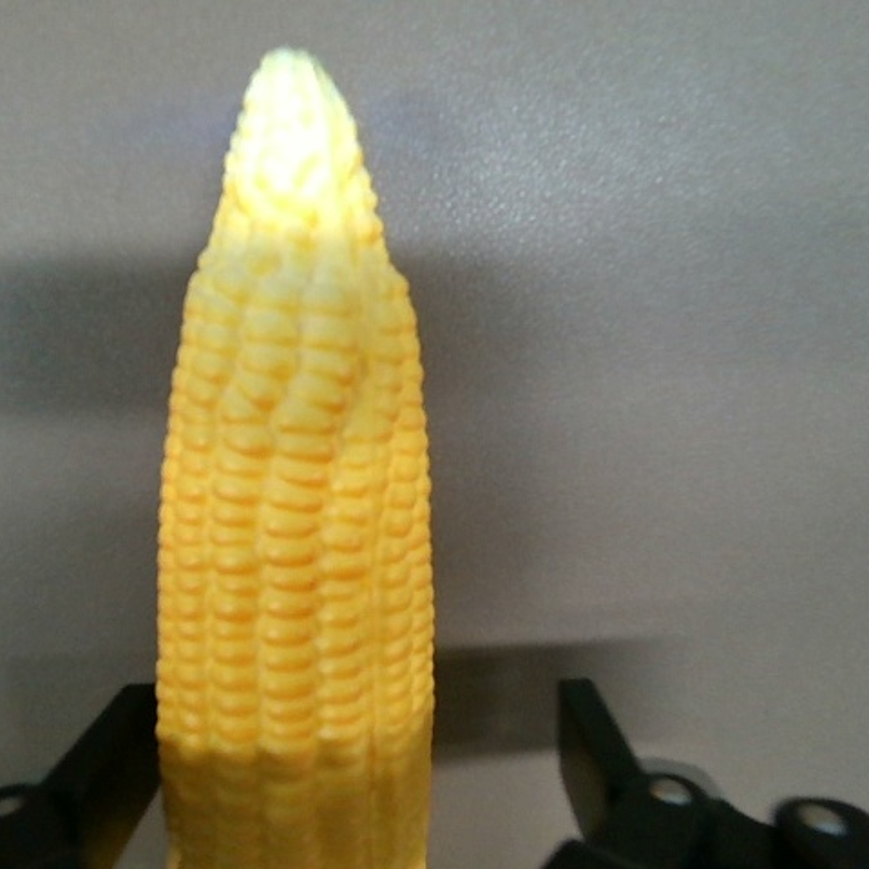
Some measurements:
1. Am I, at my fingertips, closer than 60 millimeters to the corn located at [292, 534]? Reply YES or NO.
NO
